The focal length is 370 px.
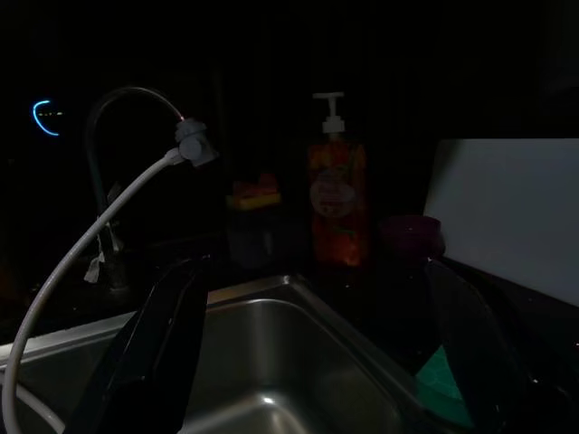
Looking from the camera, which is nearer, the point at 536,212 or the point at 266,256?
the point at 536,212

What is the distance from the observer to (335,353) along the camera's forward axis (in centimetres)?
45.1

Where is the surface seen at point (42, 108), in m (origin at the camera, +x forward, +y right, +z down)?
(0.540, -0.367, -0.157)

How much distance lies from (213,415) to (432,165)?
55.2 cm

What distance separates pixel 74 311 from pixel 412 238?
0.502 meters

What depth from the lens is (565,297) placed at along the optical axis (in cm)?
43.6

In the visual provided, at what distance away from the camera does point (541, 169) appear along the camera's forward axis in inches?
18.56

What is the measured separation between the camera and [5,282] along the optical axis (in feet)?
1.613

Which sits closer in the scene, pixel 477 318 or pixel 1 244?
pixel 477 318

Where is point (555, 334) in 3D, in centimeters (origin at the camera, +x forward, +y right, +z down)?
(37.5, 27.9, 12.7)

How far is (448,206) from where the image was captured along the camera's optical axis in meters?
0.586

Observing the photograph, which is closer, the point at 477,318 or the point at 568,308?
the point at 477,318

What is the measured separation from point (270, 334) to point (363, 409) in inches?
7.86

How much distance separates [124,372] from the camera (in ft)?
0.208

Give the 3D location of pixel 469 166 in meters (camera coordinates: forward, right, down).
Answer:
(0.559, 0.282, -0.071)

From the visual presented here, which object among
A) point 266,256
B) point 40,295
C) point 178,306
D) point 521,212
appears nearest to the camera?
point 178,306

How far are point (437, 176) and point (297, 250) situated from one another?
0.268m

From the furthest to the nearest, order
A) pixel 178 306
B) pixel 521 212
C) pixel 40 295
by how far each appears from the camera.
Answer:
pixel 521 212, pixel 40 295, pixel 178 306

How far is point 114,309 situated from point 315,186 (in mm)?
347

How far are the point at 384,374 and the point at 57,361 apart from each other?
415 mm

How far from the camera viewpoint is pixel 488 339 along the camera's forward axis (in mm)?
76

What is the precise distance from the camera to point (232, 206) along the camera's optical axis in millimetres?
608

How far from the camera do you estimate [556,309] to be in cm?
41.9
